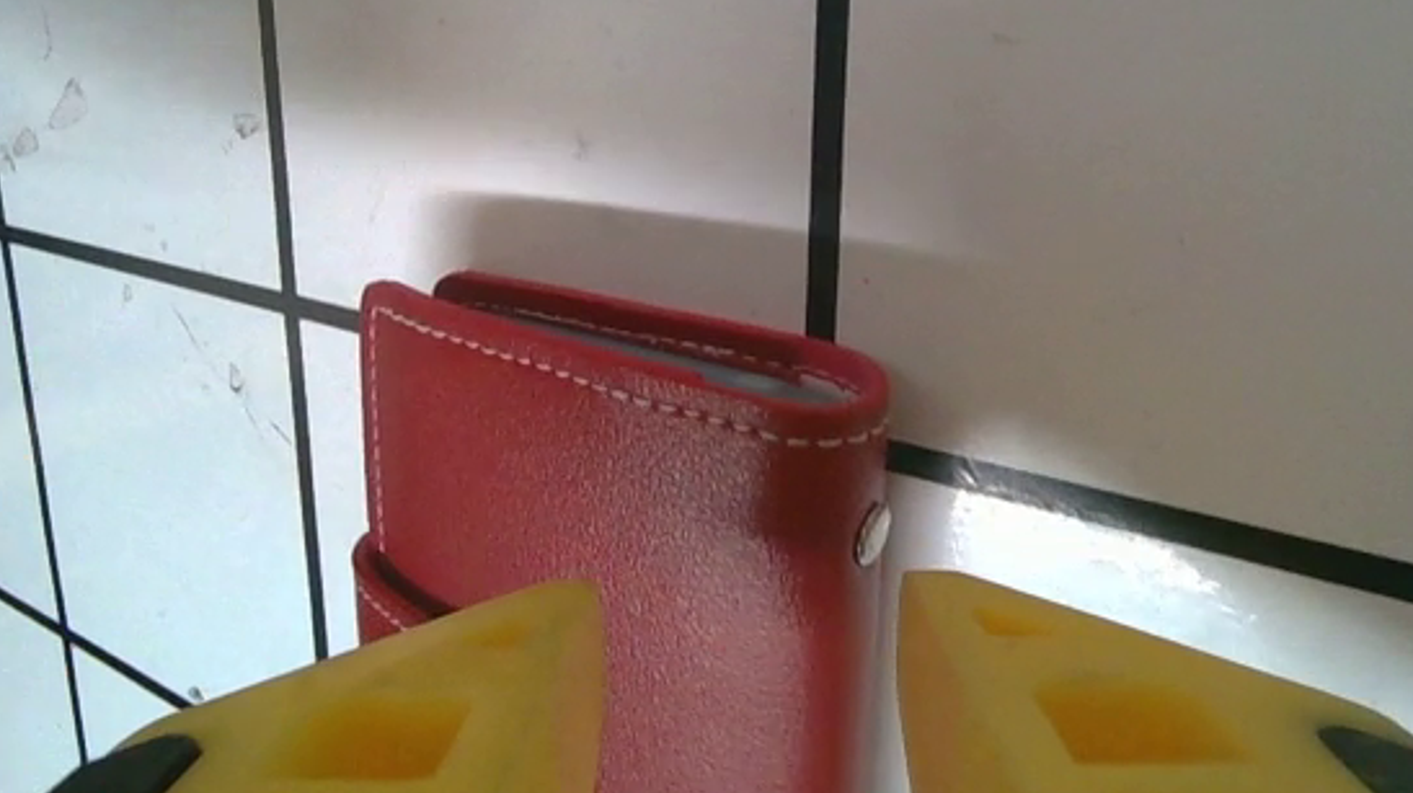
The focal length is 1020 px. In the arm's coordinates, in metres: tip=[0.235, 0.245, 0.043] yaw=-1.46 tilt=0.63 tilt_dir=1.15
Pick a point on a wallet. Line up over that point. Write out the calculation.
Wallet: pixel (556, 435)
Spot straight below the gripper: (821, 565)
Error right in the picture ≈ -0.031 m
Error up in the picture ≈ 0.010 m
Picture right, in the arm's axes = (cos(yaw), sin(yaw)) = (cos(-1.46), sin(-1.46)) = (0.111, -0.994)
Picture up, in the arm's axes = (-sin(yaw), cos(yaw)) = (0.994, 0.111)
Move = error right × picture right + error up × picture up = -0.031 × (0.111, -0.994) + 0.010 × (0.994, 0.111) = (0.006, 0.032) m
New position = tip + move = (0.235, 0.245) + (0.006, 0.032) = (0.241, 0.277) m
Length of the move = √(0.006² + 0.032²) = 0.033 m
Lined up already (within 0.02 m)? 0.033 ≥ 0.02, so no
